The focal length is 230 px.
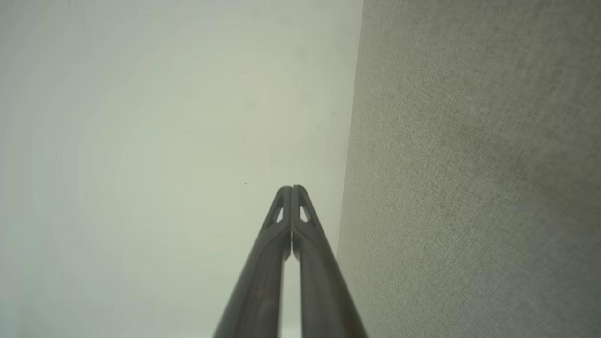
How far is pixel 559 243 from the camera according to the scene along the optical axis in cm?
10.3

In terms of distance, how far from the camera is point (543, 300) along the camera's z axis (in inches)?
4.35

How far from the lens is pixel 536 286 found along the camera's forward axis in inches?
4.47

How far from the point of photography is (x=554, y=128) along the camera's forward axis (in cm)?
10.3

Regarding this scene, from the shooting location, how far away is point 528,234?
0.384ft

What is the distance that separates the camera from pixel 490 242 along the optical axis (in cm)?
14.0

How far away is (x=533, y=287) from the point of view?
11.5 cm

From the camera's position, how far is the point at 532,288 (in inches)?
4.55

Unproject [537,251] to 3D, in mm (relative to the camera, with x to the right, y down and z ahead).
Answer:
(120, 33, 113)

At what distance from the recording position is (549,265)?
0.107 m
